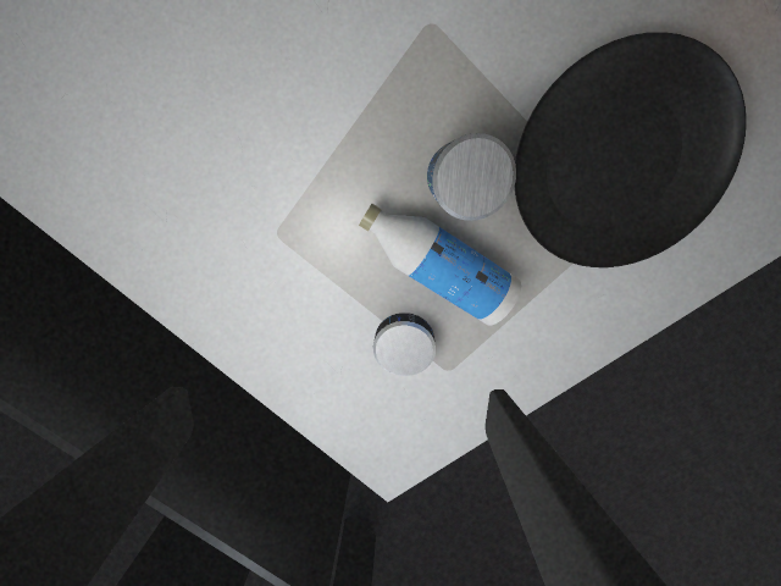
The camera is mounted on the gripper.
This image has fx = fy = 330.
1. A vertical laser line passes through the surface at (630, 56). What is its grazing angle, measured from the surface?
63 degrees.
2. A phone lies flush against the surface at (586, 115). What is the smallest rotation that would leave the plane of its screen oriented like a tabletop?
0 degrees.
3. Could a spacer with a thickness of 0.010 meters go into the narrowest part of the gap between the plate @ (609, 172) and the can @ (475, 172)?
Yes.
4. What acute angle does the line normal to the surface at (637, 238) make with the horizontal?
65 degrees.
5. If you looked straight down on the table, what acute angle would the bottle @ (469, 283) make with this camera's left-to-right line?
32 degrees.
